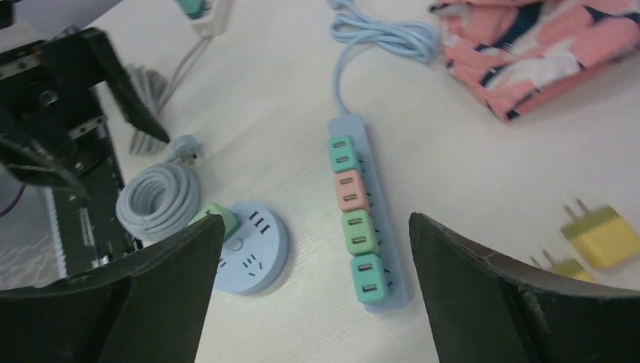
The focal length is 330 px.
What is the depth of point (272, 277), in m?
0.371
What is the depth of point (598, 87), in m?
0.361
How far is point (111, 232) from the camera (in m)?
0.473
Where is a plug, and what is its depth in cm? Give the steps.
Position in the image: (598, 234)
Edges: (578, 250), (617, 214)
Apparent span = √((617 − 578)² + (250 − 214)²) = 53 px
Physical span ≈ 4.5 cm
Distance = focal length × physical span / apparent span = 330 × 4.5 / 53 = 28.0 cm
